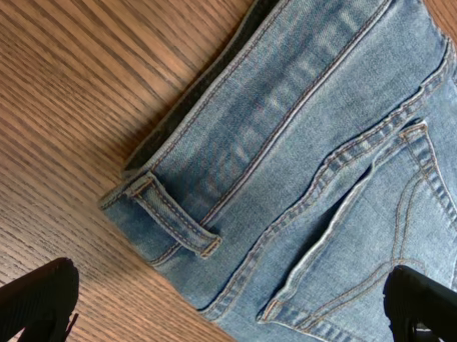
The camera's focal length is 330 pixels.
Input: The denim, left or right of the fingertips, and how much?
[A] right: 57 millimeters
[B] left: 57 millimeters
Output: A
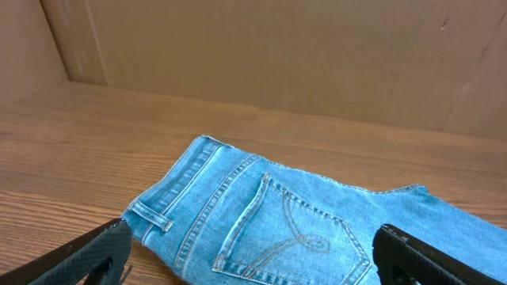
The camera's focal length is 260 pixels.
Input: The pocket, left or right of the fingertips, and how much?
[A] right: 40 millimeters
[B] left: 40 millimeters
Output: A
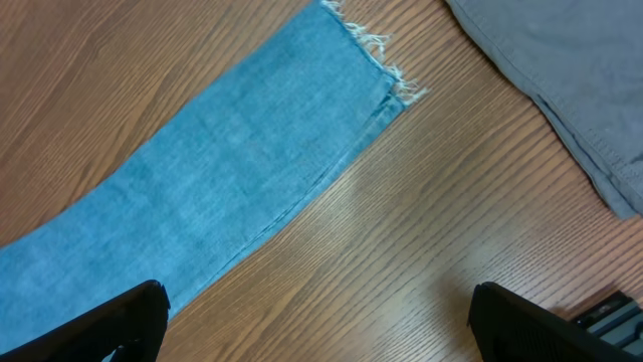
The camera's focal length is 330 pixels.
Input: The grey cloth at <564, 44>, left or right of the fingertips, and how much?
[A] left: 216 millimeters
[B] right: 216 millimeters
Output: B
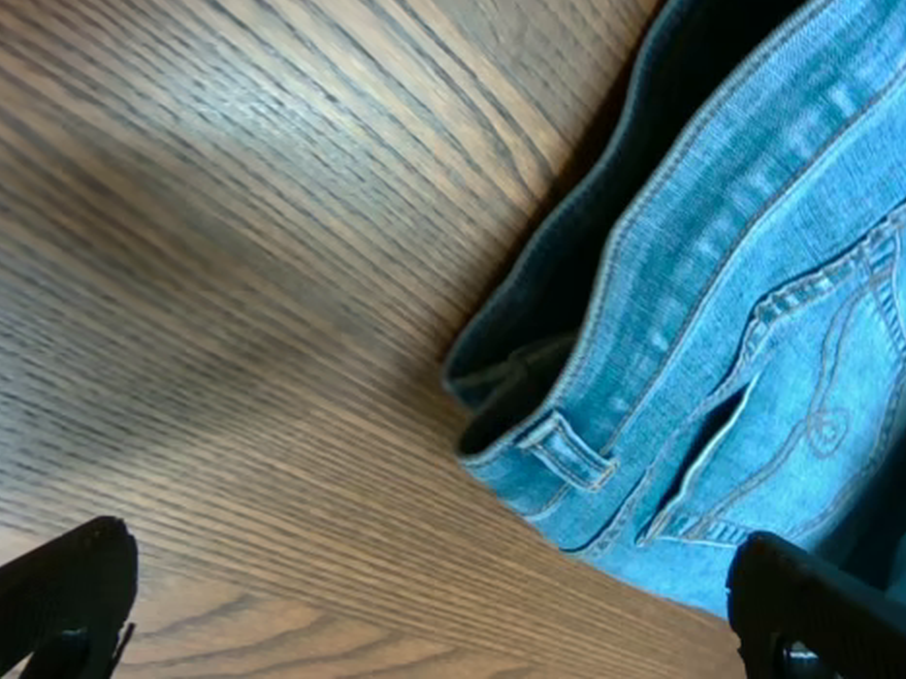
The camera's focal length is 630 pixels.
Input: The denim at <808, 258>, left or right of the fingertips, and how much?
[A] right: 115 millimeters
[B] left: 115 millimeters
Output: A
